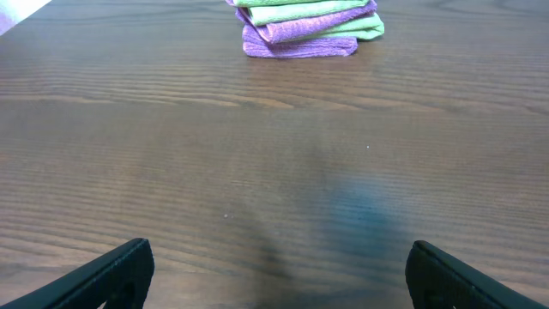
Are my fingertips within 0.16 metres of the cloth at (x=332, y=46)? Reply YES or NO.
NO.
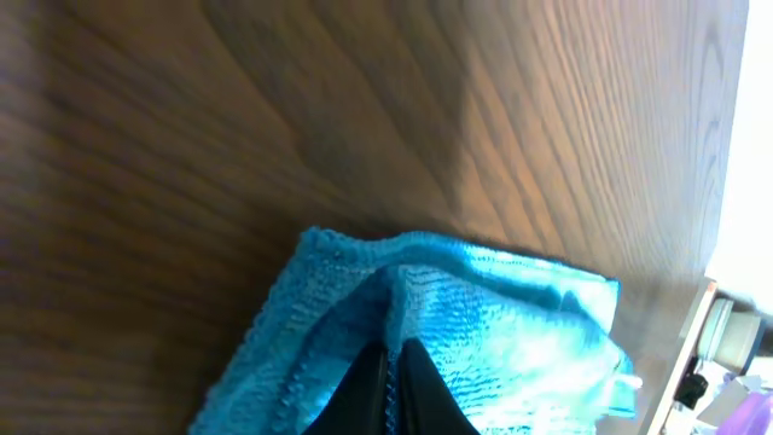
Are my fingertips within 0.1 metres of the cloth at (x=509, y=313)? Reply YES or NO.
YES.
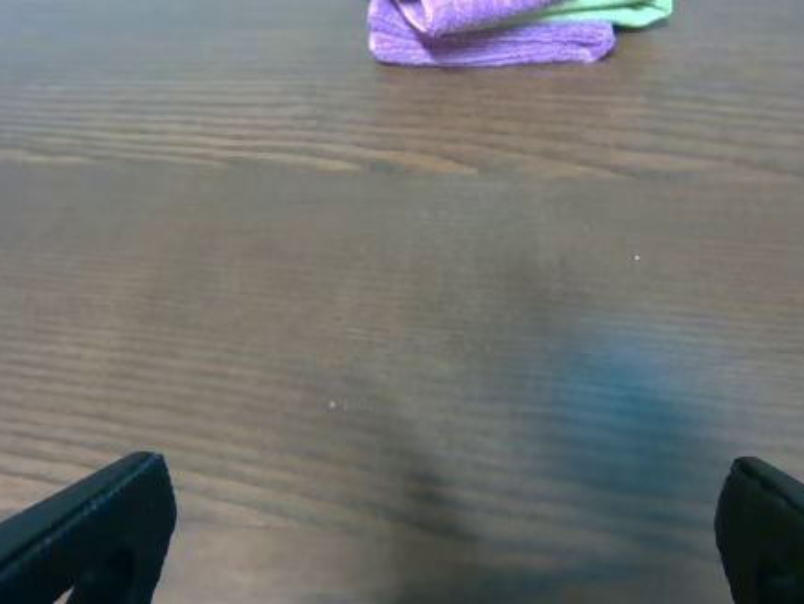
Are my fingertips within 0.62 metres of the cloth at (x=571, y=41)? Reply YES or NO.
YES.
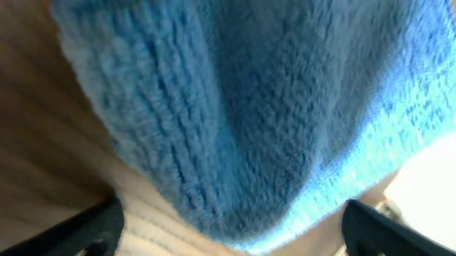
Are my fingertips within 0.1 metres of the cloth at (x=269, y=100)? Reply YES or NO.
YES.
